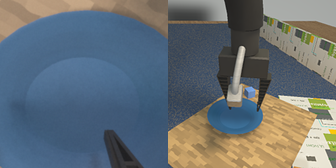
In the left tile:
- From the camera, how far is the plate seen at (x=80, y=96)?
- 15.7 cm
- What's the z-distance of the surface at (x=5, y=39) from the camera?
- 11.7 cm
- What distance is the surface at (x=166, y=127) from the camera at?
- 16.2 cm
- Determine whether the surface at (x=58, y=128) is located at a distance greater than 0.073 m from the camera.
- yes
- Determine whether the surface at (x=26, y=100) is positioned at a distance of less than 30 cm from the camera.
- yes
